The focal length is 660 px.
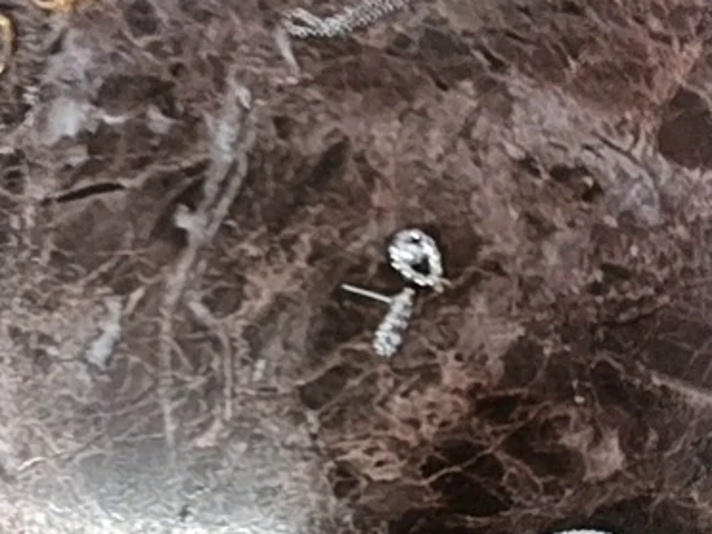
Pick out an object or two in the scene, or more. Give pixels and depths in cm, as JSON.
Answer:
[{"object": "drop earring", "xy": [404, 288], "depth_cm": 12.7}]

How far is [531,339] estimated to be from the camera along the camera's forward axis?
0.408 ft

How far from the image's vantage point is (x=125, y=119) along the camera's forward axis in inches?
5.28

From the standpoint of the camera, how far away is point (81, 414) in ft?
0.444

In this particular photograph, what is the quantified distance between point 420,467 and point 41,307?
0.090 meters

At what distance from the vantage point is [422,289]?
127 millimetres

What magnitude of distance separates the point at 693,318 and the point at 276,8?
4.19 inches

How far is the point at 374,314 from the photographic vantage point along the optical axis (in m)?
0.128

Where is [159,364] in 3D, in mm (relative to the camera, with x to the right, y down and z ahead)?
(-41, 20, 133)

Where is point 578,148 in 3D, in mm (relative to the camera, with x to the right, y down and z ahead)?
(44, -24, 123)

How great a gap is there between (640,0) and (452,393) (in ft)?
0.298

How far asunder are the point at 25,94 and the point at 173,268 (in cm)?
5.7

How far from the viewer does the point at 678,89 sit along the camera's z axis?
12.1 centimetres

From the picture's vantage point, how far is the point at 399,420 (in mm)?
127

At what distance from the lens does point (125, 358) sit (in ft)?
0.440
